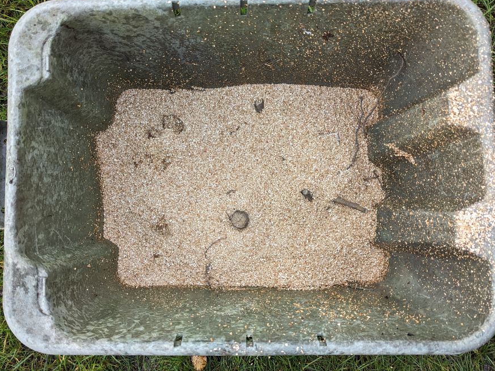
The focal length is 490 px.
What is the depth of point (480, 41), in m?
0.512
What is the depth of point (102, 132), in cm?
68.0
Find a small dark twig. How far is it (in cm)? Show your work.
Location: (372, 110)
Opposite edges: (345, 169), (402, 53)
Apparent span = √((402 − 345)² + (169 − 53)²) = 129 px
Physical span ≈ 17.4 cm
Distance from the camera = focal length × physical span ÷ apparent span = 490 × 17.4 ÷ 129 = 66.1 cm
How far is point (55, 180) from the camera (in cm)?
58.0
